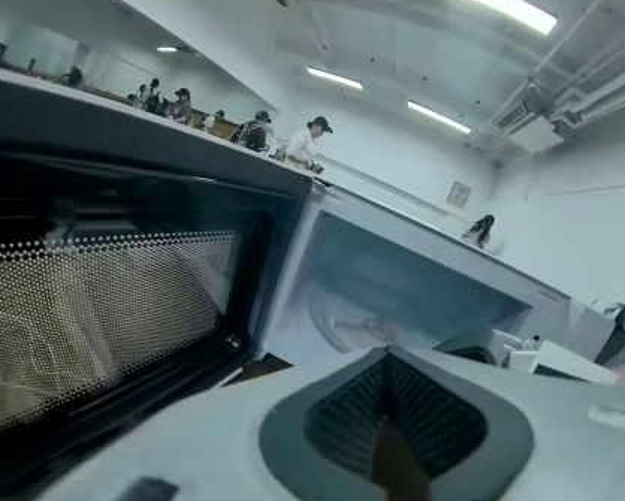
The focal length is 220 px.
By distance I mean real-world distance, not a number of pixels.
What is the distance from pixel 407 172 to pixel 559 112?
3.166m

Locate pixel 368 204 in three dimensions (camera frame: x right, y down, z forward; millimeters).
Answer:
(56, -48, 222)

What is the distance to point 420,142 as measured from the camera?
4.124m

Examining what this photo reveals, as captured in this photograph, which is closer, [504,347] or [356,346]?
[504,347]

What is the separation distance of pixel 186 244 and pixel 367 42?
4.460 meters

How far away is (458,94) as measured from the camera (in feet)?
9.196

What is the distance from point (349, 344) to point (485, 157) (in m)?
5.280

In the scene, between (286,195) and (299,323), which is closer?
(286,195)

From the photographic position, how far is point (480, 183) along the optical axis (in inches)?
148.18

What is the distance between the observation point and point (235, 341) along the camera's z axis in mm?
244

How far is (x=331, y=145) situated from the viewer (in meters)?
4.872

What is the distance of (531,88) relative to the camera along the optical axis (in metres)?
1.513

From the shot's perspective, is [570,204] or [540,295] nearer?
[540,295]

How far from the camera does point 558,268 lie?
4.534 ft

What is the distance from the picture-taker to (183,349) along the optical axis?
194 mm

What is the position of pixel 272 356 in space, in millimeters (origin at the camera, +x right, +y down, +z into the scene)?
(-61, 149, 315)

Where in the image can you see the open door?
(60, 308)

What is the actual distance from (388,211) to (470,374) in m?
0.177
